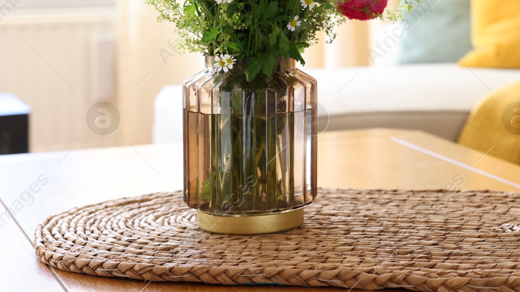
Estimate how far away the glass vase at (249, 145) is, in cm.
191.4
